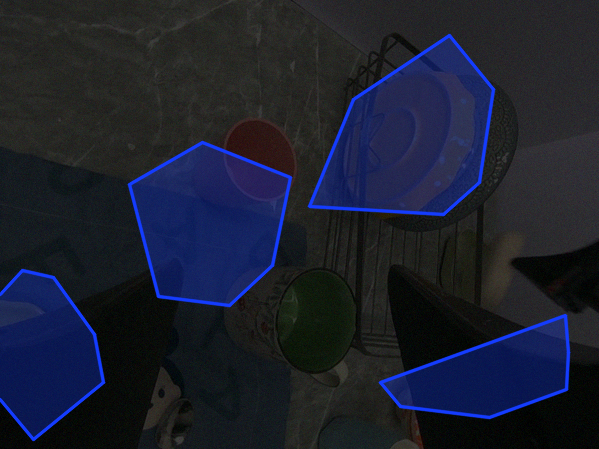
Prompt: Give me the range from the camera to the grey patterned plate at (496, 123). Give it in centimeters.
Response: About 40.6 cm.

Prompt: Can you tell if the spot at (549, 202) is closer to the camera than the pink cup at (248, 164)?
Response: Nope

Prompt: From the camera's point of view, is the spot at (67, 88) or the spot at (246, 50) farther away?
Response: The farther one is the spot at (246, 50).

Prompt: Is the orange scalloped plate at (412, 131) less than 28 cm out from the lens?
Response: Nope

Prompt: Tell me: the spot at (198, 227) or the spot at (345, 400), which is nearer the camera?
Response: The spot at (198, 227), by the look of it.

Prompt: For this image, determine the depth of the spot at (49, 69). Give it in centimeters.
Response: Around 33.1 cm.

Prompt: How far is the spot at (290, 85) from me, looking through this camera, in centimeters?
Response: 50.2 cm.

